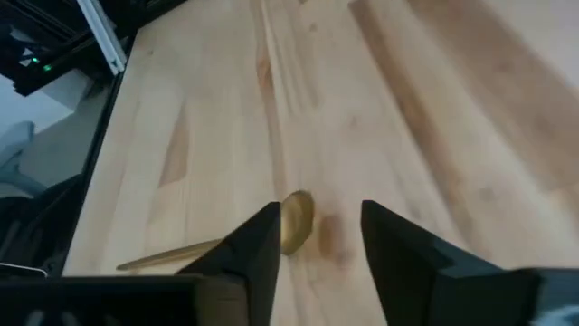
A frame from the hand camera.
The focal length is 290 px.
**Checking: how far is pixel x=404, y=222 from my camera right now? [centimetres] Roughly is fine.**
8 cm or so.

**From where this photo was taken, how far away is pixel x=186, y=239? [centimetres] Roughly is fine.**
That's 22 cm.

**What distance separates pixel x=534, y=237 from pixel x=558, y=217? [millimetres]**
I get 15 mm.

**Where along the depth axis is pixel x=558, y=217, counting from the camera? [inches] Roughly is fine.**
It's about 5 in away.

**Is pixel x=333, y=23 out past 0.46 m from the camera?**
No

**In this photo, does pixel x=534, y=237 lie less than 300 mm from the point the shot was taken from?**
Yes

